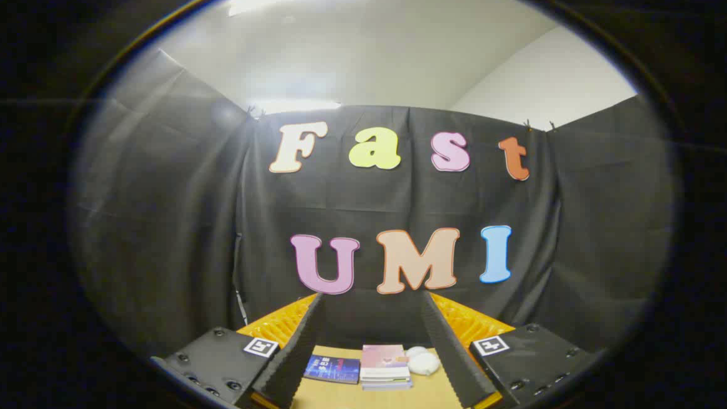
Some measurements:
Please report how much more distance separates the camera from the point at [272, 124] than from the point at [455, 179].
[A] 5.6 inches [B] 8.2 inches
[B] 8.2 inches
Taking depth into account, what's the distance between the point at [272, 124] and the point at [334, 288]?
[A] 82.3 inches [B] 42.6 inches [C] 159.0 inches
[B] 42.6 inches
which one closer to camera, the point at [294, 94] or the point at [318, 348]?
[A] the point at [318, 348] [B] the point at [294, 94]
[A] the point at [318, 348]
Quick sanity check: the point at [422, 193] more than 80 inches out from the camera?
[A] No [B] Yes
[A] No
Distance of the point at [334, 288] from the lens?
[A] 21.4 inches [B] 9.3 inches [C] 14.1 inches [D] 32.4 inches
[D] 32.4 inches
